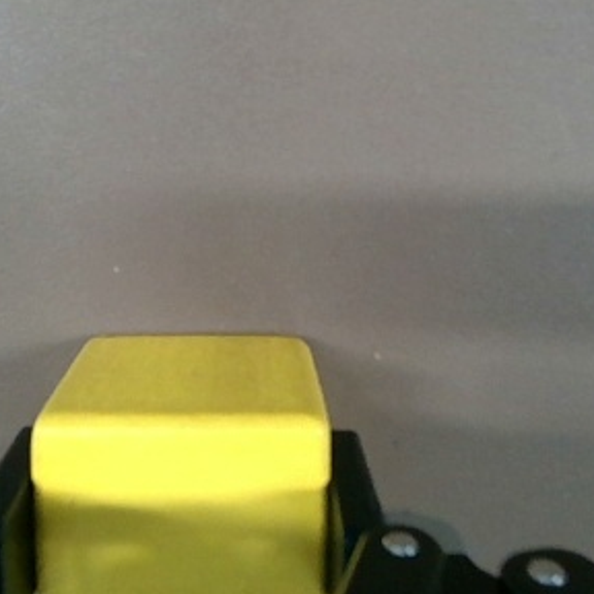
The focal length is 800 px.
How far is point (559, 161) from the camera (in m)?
0.172
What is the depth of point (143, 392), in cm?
14.9
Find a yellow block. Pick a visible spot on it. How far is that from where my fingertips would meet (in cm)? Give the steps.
Where the fingertips would meet: pixel (194, 475), depth ~ 16.4 cm
Yellow block: pixel (180, 481), depth ~ 13.6 cm
Forward = object depth - fingertip depth = 13.6 - 16.4 = -2.8 cm
Right of the fingertips ~ -0.1 cm
Down from the fingertips ~ -0.9 cm
Total distance = sqrt(forward**2 + right**2 + down**2) = sqrt((-2.8)**2 + (-0.1)**2 + (-0.9)**2) = 2.9 cm
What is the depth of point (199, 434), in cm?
13.6
